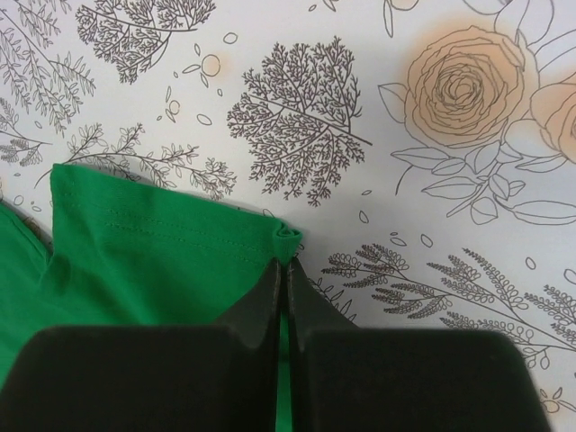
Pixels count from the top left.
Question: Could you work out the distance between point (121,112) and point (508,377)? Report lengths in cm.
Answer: 18.3 cm

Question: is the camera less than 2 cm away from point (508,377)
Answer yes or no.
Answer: no

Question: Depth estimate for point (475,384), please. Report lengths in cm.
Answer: 3.0 cm

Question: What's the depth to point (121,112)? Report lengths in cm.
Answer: 17.0 cm

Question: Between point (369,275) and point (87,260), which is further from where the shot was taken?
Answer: point (87,260)

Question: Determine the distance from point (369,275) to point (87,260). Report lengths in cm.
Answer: 14.6 cm

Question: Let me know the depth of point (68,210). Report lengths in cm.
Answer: 18.3 cm

